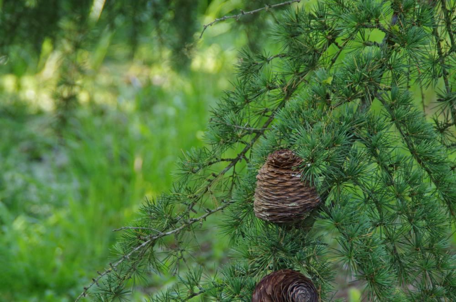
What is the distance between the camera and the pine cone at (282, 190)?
26.3 inches
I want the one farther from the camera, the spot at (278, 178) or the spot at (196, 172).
the spot at (196, 172)
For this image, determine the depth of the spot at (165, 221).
29.4 inches
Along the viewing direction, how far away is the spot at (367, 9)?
27.0 inches
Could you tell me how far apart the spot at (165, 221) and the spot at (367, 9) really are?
11.8 inches
